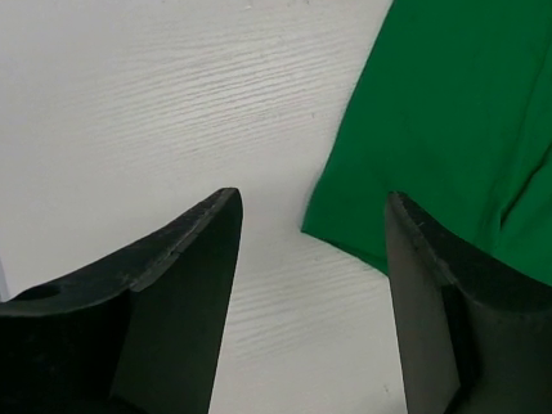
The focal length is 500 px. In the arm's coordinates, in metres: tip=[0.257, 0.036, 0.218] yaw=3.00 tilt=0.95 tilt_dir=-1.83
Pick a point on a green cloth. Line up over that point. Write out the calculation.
Green cloth: pixel (525, 61)
Where the gripper would land: (279, 182)
Error right in the image ≈ 0.180 m
Error up in the image ≈ 0.089 m
Image right, in the arm's axes = (cos(yaw), sin(yaw)) = (cos(3.00), sin(3.00)) = (-0.990, 0.141)
Image up, in the arm's axes = (-sin(yaw), cos(yaw)) = (-0.141, -0.990)
Move = error right × image right + error up × image up = 0.180 × (-0.990, 0.141) + 0.089 × (-0.141, -0.990) = (-0.191, -0.063) m
New position = tip + move = (0.257, 0.036) + (-0.191, -0.063) = (0.066, -0.027) m
Distance to move = √((-0.191)² + (-0.063)²) = 0.201 m
Lined up to begin with (within 0.02 m)? 0.201 ≥ 0.02, so no
